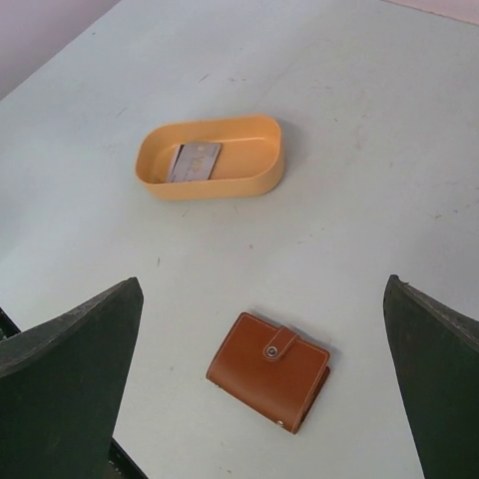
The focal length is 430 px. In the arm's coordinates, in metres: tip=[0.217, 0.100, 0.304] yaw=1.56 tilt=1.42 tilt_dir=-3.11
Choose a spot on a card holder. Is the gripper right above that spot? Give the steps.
Card holder: at (269, 368)
Spot straight below the gripper: (330, 411)
Error right in the image ≈ -0.054 m
Error up in the image ≈ 0.038 m
Image right, in the arm's axes = (cos(yaw), sin(yaw)) = (cos(1.56), sin(1.56)) = (0.011, 1.000)
Image up, in the arm's axes = (-sin(yaw), cos(yaw)) = (-1.000, 0.011)
Move = error right × image right + error up × image up = -0.054 × (0.011, 1.000) + 0.038 × (-1.000, 0.011) = (-0.039, -0.054) m
Target = tip + move = (0.217, 0.100) + (-0.039, -0.054) = (0.178, 0.046) m
Distance to move = √((-0.039)² + (-0.054)²) = 0.067 m
Lined up (within 0.02 m)? 0.067 ≥ 0.02, so no
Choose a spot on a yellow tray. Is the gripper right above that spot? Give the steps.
Yellow tray: at (245, 175)
Spot straight below the gripper: (330, 411)
Error right in the image ≈ -0.088 m
Error up in the image ≈ 0.287 m
Image right, in the arm's axes = (cos(yaw), sin(yaw)) = (cos(1.56), sin(1.56)) = (0.011, 1.000)
Image up, in the arm's axes = (-sin(yaw), cos(yaw)) = (-1.000, 0.011)
Move = error right × image right + error up × image up = -0.088 × (0.011, 1.000) + 0.287 × (-1.000, 0.011) = (-0.288, -0.085) m
Target = tip + move = (0.217, 0.100) + (-0.288, -0.085) = (-0.071, 0.015) m
Distance to move = √((-0.288)² + (-0.085)²) = 0.300 m
Lined up (within 0.02 m)? 0.300 ≥ 0.02, so no
